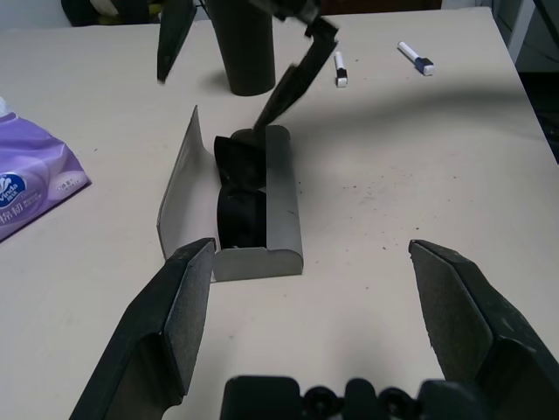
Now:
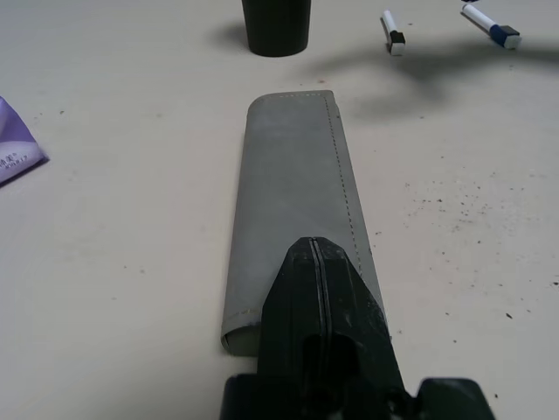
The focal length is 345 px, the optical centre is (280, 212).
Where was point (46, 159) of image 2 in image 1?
[90, 182]
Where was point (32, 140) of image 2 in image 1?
[81, 169]
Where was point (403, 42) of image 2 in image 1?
[345, 77]
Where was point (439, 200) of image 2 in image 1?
[354, 186]
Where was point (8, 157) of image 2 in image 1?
[67, 182]
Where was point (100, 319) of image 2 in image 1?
[138, 271]
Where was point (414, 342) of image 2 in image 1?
[324, 266]
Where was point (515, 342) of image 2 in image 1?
[384, 261]
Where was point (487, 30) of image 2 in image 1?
[413, 61]
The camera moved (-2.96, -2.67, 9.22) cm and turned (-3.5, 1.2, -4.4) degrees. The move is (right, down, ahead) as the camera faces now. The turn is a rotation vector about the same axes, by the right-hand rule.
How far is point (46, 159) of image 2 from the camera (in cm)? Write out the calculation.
Match in image 1: (90, 182)
Lens distortion: small
Corrected for the turn = (90, 182) rotated by (3.5, -1.2, 4.4) degrees = (83, 145)
Shift in x = 83 - 46 = 37 px
Pixels from centre = 83 - 280 = -197 px
Depth = (focal length * move right - pixels from centre * move ahead) / shift = (345 * (-2.96) - (-197) * 9.22) / 37 = (-1021.2 - (-1816.34)) / 37 = 795.14 / 37 = 21.5 cm
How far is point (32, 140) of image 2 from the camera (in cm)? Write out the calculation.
Match in image 1: (81, 169)
Lens distortion: small
Corrected for the turn = (81, 169) rotated by (3.5, -1.2, 4.4) degrees = (74, 131)
Shift in x = 74 - 32 = 42 px
Pixels from centre = 74 - 280 = -206 px
Depth = (focal length * move right - pixels from centre * move ahead) / shift = (345 * (-2.96) - (-206) * 9.22) / 42 = (-1021.2 - (-1899.32)) / 42 = 878.12 / 42 = 20.9 cm
